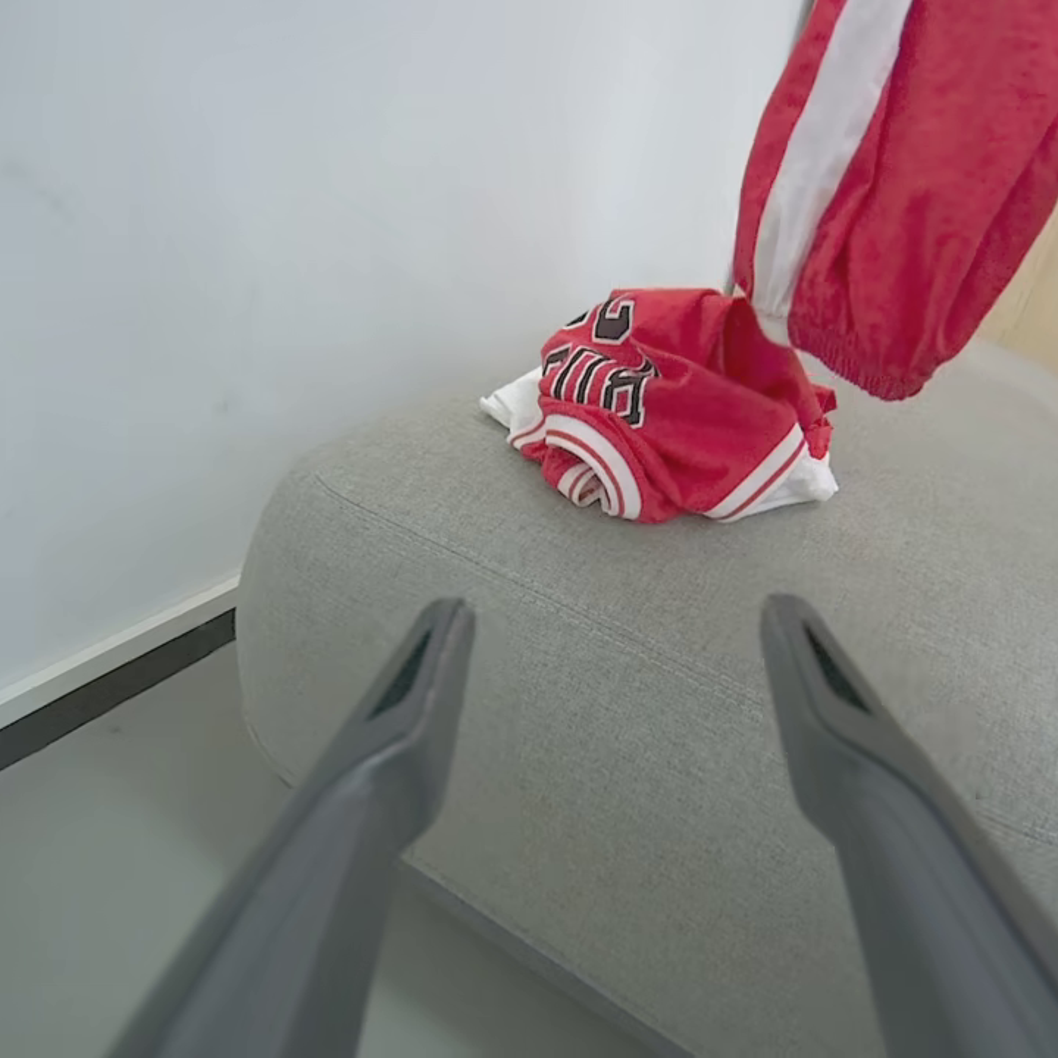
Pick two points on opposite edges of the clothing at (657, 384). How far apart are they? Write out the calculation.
Actual size: about 12.5 cm
Edge pixels: (656, 289), (660, 520)
Apparent size = sqrt((660 - 656)^2 + (520 - 289)^2) = 231 px
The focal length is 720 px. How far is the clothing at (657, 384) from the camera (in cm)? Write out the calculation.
Distance from the camera = focal length * actual size / apparent size = 720 * 12.5 / 231 = 39.0 cm
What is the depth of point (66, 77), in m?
0.416
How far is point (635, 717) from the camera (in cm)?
34.6
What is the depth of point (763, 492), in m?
0.387
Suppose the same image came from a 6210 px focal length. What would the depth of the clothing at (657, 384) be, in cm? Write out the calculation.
Distance from the camera = focal length * actual size / apparent size = 6210 * 12.5 / 231 = 336.0 cm
